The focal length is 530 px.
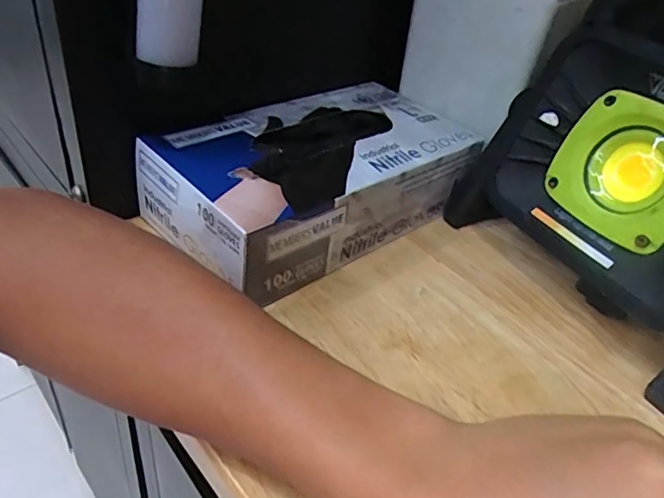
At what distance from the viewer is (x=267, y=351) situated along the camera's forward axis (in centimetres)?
22.1

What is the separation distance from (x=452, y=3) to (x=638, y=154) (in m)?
0.172

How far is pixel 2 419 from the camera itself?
113.2cm

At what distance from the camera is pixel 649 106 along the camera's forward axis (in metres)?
0.304

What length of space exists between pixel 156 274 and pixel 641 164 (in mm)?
286

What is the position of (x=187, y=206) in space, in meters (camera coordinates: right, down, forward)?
(-0.085, -0.025, 0.308)

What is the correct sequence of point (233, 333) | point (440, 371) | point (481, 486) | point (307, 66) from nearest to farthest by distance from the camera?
point (481, 486) < point (233, 333) < point (440, 371) < point (307, 66)

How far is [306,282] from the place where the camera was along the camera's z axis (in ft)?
1.117

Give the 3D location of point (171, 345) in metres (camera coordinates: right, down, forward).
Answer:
(-0.067, 0.040, 0.220)

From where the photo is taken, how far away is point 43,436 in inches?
44.25

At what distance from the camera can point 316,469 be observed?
0.648 ft

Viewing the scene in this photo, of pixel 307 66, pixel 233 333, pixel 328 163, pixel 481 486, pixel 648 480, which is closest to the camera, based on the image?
pixel 648 480

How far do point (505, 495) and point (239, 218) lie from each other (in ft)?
0.603

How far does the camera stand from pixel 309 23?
32.7 centimetres

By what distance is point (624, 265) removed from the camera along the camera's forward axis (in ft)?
1.007

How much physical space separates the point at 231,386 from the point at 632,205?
0.828ft

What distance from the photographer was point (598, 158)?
12.78 inches

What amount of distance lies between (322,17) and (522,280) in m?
0.222

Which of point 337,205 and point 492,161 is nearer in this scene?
point 337,205

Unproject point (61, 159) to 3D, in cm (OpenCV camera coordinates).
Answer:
(-20.8, -6.9, 40.7)

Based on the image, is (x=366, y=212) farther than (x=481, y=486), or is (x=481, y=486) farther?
(x=366, y=212)

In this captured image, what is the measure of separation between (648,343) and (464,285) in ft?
0.385

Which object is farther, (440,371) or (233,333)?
(440,371)
